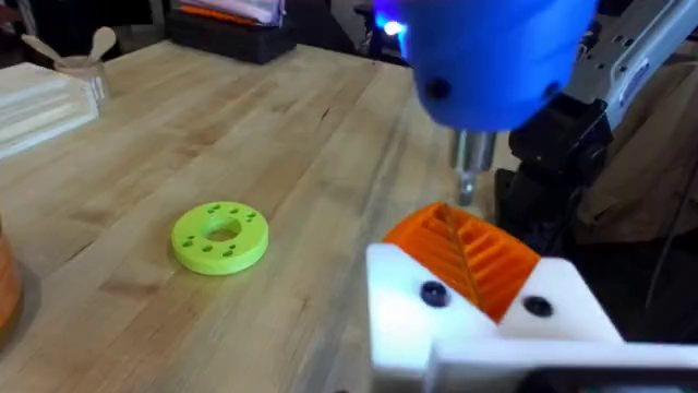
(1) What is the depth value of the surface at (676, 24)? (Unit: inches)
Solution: 14.6
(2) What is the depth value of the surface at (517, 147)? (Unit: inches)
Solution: 17.0
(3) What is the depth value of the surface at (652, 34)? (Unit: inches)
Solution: 14.6
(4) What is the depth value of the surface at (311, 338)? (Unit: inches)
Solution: 12.7
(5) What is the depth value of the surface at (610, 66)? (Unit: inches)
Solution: 15.0
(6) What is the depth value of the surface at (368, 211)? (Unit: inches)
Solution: 18.5
